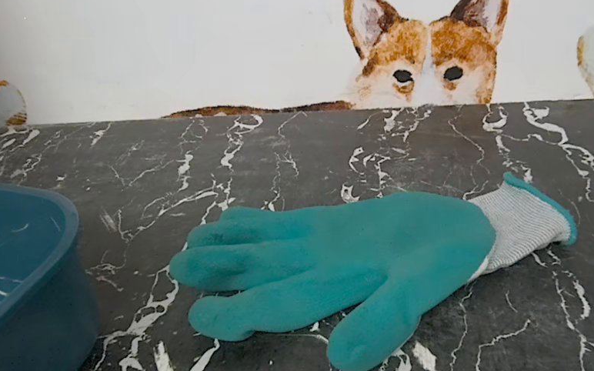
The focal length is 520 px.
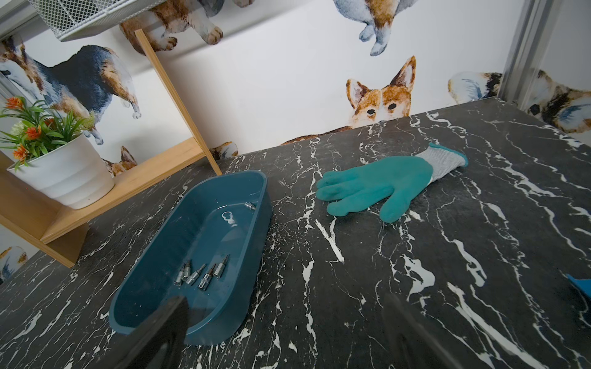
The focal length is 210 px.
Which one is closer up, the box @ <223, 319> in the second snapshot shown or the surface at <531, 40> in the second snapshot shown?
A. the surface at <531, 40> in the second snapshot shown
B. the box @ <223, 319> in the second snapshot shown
B
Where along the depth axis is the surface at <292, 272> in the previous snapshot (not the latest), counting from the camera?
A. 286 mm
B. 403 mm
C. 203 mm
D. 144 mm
A
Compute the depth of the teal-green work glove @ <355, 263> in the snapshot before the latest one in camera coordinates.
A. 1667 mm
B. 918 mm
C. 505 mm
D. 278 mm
D
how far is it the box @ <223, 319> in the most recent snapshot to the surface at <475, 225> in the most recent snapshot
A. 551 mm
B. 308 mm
B
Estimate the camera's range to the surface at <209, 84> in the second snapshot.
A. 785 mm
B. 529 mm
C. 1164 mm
B
